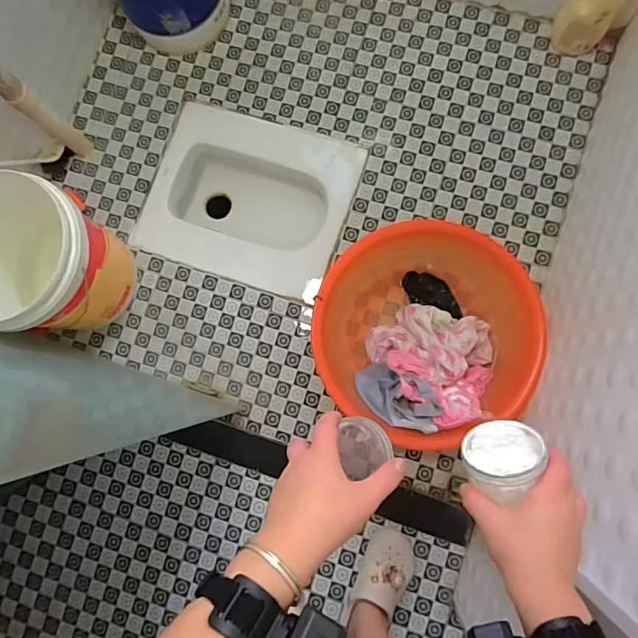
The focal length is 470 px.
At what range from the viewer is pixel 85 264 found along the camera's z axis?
938 mm

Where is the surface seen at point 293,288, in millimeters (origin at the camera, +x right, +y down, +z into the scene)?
(-73, -88, 1352)

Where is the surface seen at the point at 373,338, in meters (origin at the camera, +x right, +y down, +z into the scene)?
(0.129, 0.046, 1.108)

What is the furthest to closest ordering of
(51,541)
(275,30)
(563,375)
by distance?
(275,30) > (51,541) > (563,375)

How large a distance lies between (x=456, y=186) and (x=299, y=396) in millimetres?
654

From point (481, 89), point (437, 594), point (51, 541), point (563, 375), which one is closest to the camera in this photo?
point (481, 89)

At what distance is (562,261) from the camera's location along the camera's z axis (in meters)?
1.052

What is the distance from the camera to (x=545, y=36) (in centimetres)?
122.7

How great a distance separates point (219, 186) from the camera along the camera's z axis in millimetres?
1382

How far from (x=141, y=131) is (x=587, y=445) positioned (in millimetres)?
1255

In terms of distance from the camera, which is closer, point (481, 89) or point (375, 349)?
point (481, 89)

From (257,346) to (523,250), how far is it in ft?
2.277

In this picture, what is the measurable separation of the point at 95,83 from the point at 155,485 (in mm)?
1086

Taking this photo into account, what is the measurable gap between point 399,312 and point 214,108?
74.1cm

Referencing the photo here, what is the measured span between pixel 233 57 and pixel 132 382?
909 mm

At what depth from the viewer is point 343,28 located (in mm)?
1265

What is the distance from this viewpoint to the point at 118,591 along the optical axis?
3.669 ft

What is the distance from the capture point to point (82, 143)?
1.255 m

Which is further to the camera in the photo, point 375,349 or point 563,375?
point 375,349

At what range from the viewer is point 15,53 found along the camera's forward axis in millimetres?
1059

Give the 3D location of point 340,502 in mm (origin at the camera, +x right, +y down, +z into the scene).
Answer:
(18, 148, 381)

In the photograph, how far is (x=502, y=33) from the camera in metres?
1.227

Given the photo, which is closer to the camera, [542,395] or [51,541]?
[542,395]
